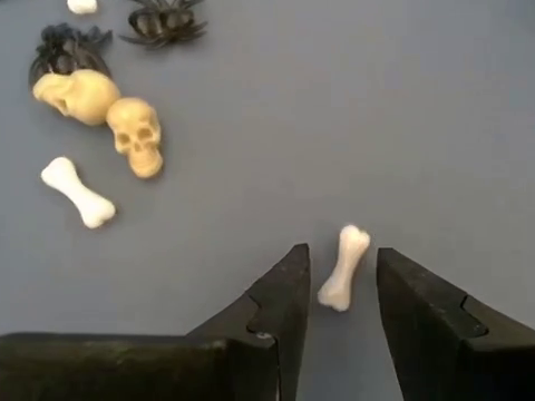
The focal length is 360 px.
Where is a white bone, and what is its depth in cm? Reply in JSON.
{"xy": [58, 174], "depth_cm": 10.7}
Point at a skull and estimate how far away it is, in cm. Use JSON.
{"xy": [133, 121], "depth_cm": 10.7}
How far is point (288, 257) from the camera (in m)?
0.096
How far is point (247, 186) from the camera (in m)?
0.117
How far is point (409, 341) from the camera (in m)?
0.078
